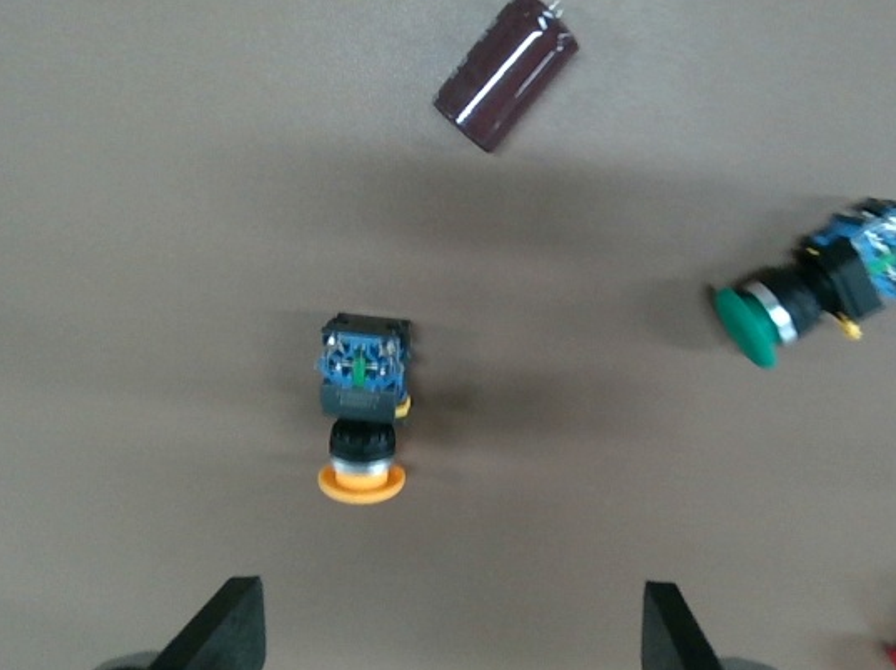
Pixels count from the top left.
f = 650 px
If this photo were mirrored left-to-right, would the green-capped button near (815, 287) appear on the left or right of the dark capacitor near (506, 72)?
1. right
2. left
2
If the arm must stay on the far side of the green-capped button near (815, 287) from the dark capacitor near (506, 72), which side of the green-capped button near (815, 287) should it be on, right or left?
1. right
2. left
1
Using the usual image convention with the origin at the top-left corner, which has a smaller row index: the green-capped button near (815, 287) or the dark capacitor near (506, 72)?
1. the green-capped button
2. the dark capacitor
2
